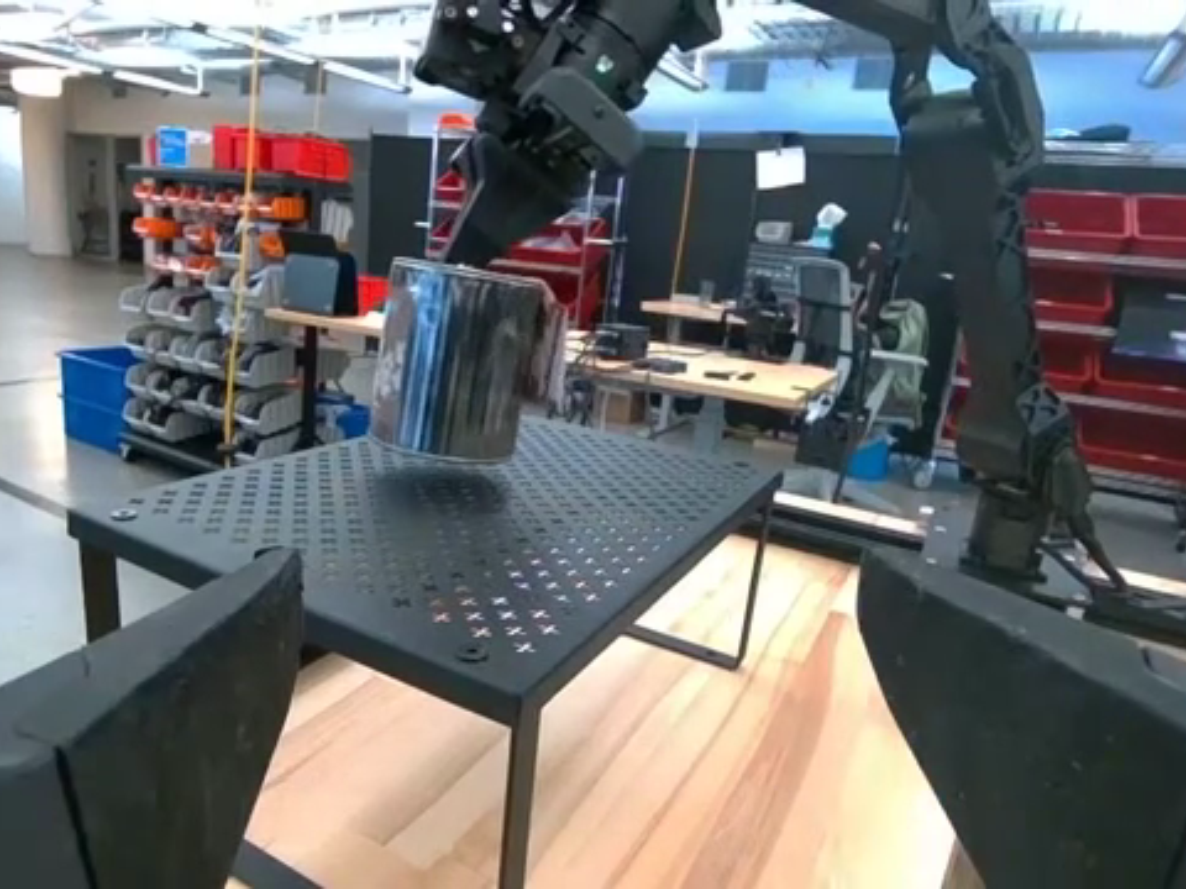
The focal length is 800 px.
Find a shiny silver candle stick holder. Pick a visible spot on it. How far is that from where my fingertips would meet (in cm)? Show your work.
Where the fingertips would meet: at (592, 592), depth ≈ 11.0 cm
Shiny silver candle stick holder: at (465, 359), depth ≈ 38.5 cm
Ahead = object depth − fingertip depth = 38.5 − 11.0 = 27.5 cm
Right of the fingertips ≈ -3.5 cm
Down from the fingertips ≈ -6.4 cm
Total distance = √(ahead² + right² + down²) = √(27.5² + (-3.5)² + (-6.4)²) = 28.5 cm
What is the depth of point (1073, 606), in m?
0.630
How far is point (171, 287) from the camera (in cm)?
331.5
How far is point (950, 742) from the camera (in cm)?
8.8
